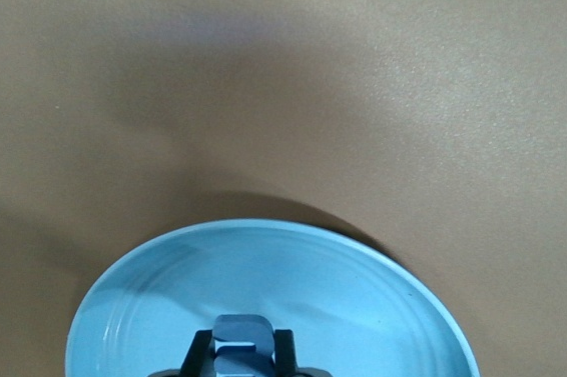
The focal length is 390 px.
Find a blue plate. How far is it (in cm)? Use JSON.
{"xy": [366, 322], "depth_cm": 18.1}
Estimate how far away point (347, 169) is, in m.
0.163
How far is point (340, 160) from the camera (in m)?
0.162
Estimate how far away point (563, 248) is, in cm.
16.2
